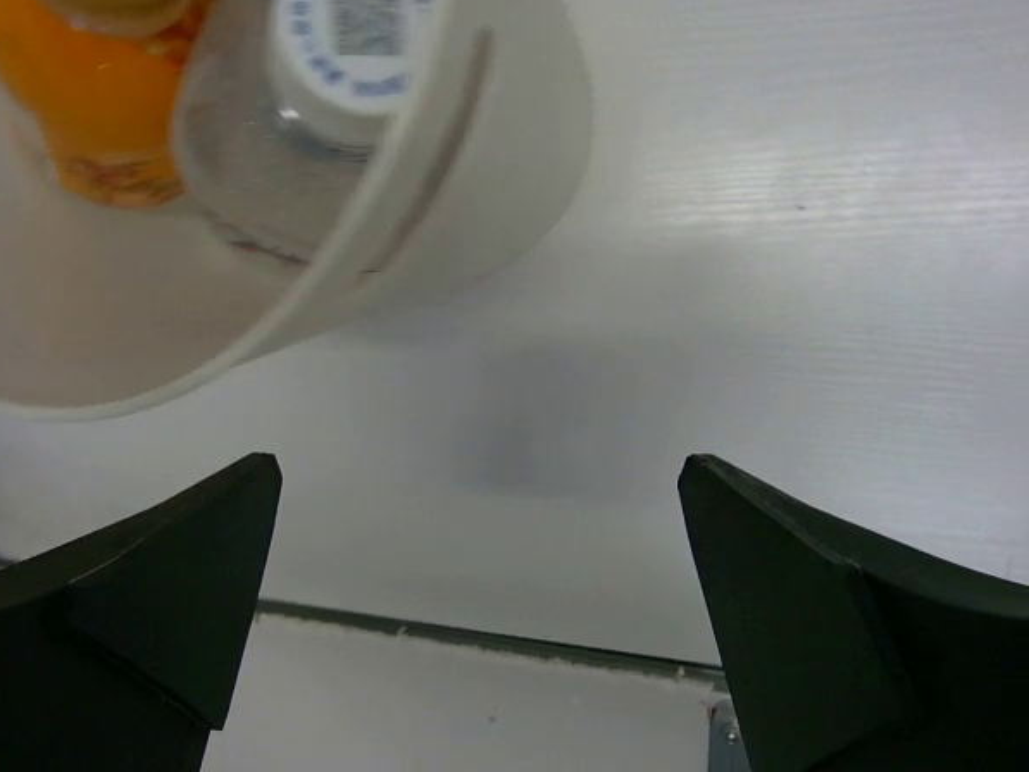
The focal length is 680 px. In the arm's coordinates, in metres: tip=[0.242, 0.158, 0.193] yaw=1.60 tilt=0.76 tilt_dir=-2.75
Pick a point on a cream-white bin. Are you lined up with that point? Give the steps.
Cream-white bin: at (69, 311)
Where the gripper would land if it went straight down: (609, 347)
Gap right in the picture ≈ -0.124 m
Gap up in the picture ≈ 0.031 m
Picture right, in the arm's axes = (cos(yaw), sin(yaw)) = (cos(1.60), sin(1.60)) = (-0.029, 1.000)
Picture up, in the arm's axes = (-sin(yaw), cos(yaw)) = (-1.000, -0.029)
Move = gap right × picture right + gap up × picture up = -0.124 × (-0.029, 1.000) + 0.031 × (-1.000, -0.029) = (-0.027, -0.125) m
New position = tip + move = (0.242, 0.158) + (-0.027, -0.125) = (0.215, 0.033) m
Length of the move = √((-0.027)² + (-0.125)²) = 0.128 m
Lined up (within 0.02 m)? 0.128 ≥ 0.02, so no
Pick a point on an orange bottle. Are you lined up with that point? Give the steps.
Orange bottle: at (88, 30)
Where the gripper would land if it went straight down: (609, 347)
Gap right in the picture ≈ -0.102 m
Gap up in the picture ≈ 0.101 m
Picture right, in the arm's axes = (cos(yaw), sin(yaw)) = (cos(1.60), sin(1.60)) = (-0.029, 1.000)
Picture up, in the arm's axes = (-sin(yaw), cos(yaw)) = (-1.000, -0.029)
Move = gap right × picture right + gap up × picture up = -0.102 × (-0.029, 1.000) + 0.101 × (-1.000, -0.029) = (-0.098, -0.105) m
New position = tip + move = (0.242, 0.158) + (-0.098, -0.105) = (0.144, 0.053) m
Length of the move = √((-0.098)² + (-0.105)²) = 0.144 m
Lined up (within 0.02 m)? 0.144 ≥ 0.02, so no
